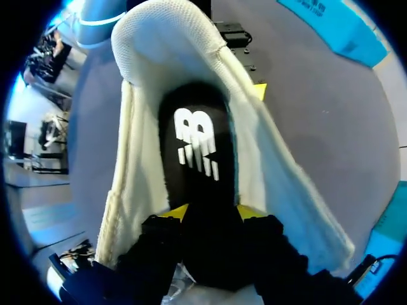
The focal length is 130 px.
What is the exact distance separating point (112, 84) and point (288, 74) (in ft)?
0.910

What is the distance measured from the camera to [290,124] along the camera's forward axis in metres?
0.130

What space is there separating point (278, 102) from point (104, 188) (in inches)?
10.53

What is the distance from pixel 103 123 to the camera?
15.6 centimetres

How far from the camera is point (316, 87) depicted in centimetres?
12.7

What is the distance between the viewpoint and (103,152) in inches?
6.05

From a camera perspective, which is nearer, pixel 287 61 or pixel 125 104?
pixel 125 104

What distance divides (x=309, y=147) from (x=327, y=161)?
0.117ft

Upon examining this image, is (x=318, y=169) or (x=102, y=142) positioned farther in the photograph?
(x=102, y=142)

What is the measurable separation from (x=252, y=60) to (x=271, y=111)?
78 millimetres

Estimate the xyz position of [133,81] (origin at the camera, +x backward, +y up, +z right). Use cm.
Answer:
(-5.4, 3.9, -4.1)

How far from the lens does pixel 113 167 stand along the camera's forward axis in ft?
0.492

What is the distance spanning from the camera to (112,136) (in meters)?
0.152

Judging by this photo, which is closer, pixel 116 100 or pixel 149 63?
pixel 149 63

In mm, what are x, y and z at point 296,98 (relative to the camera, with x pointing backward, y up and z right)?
(-130, 72, 104)

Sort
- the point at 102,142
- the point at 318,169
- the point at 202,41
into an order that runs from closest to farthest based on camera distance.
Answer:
the point at 202,41 < the point at 318,169 < the point at 102,142

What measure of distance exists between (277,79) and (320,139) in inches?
3.62

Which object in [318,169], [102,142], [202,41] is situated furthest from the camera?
[102,142]

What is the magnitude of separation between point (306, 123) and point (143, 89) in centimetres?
16.4

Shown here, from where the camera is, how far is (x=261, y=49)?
137mm

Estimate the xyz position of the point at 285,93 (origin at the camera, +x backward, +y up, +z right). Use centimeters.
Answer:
(-13.2, 7.7, 8.9)

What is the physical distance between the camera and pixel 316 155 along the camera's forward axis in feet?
0.409

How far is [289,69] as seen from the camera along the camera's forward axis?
0.132m
